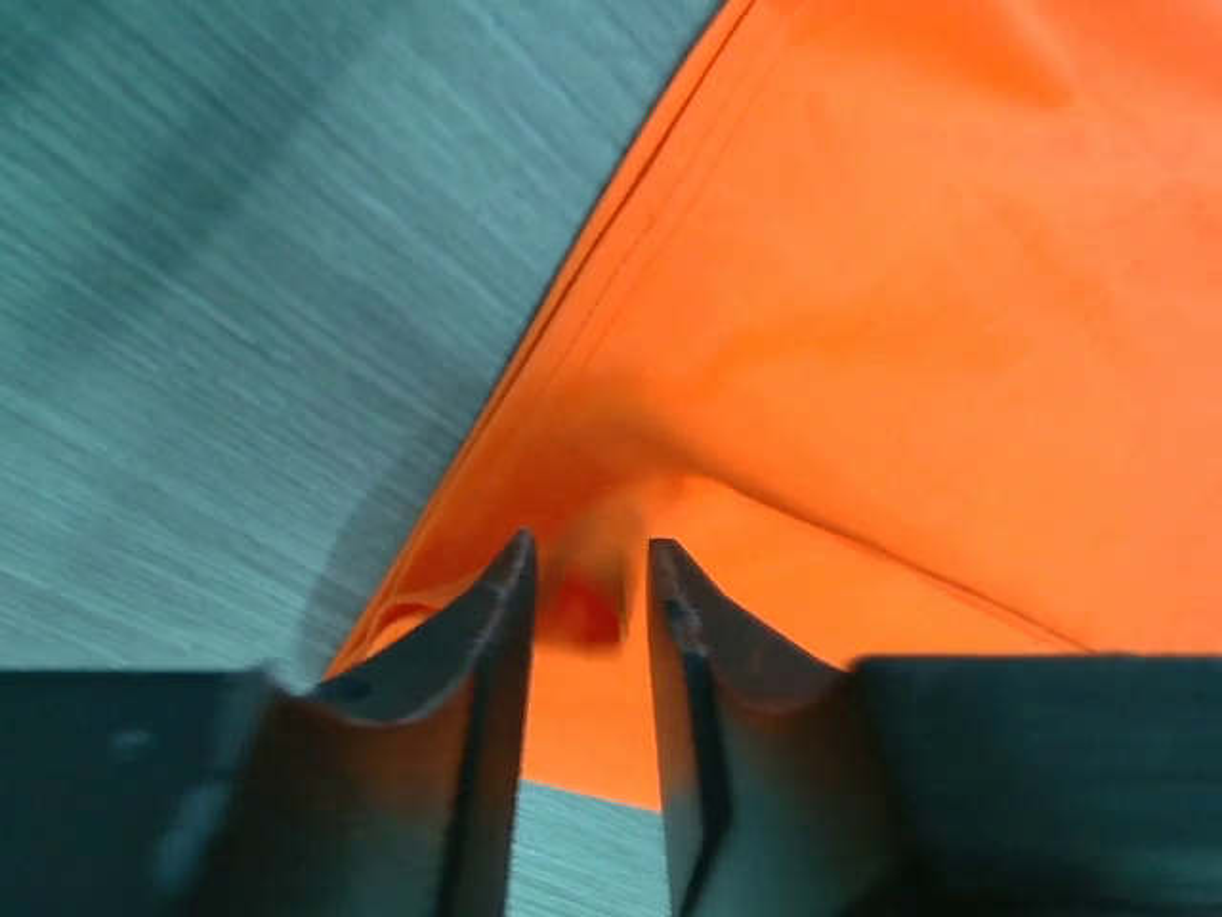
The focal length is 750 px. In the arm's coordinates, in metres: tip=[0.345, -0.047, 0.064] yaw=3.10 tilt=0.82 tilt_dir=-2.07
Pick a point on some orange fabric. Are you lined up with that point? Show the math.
Orange fabric: at (875, 335)
Spot straight below the gripper: (512, 503)
Error right in the image ≈ 0.117 m
Error up in the image ≈ 0.043 m
Image right, in the arm's axes = (cos(yaw), sin(yaw)) = (cos(3.10), sin(3.10)) = (-0.999, 0.042)
Image up, in the arm's axes = (-sin(yaw), cos(yaw)) = (-0.042, -0.999)
Move = error right × image right + error up × image up = 0.117 × (-0.999, 0.042) + 0.043 × (-0.042, -0.999) = (-0.119, -0.038) m
New position = tip + move = (0.345, -0.047) + (-0.119, -0.038) = (0.226, -0.085) m
Distance to move = √((-0.119)² + (-0.038)²) = 0.125 m
Lined up (within 0.02 m)? 0.125 ≥ 0.02, so no
